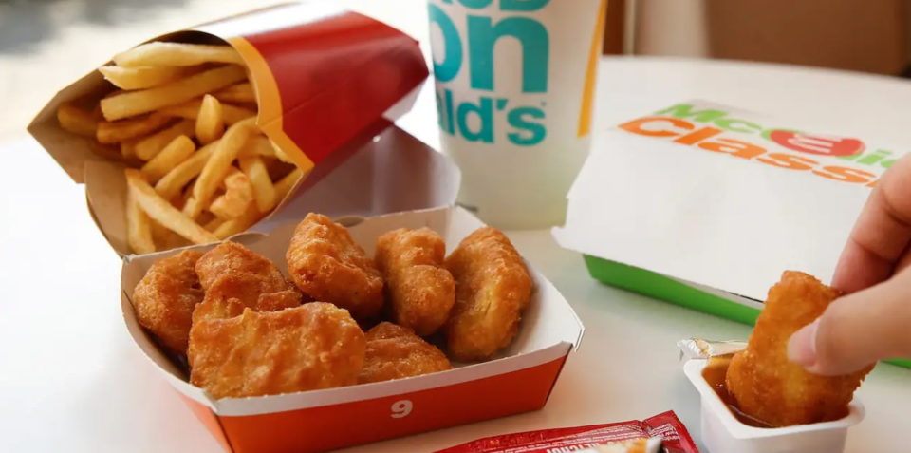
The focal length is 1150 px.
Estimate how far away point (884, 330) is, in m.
0.269
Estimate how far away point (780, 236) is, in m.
0.380
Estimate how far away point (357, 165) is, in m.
0.504
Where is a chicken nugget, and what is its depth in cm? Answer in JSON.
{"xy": [277, 351], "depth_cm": 31.0}
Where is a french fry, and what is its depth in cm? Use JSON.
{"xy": [170, 93], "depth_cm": 42.4}
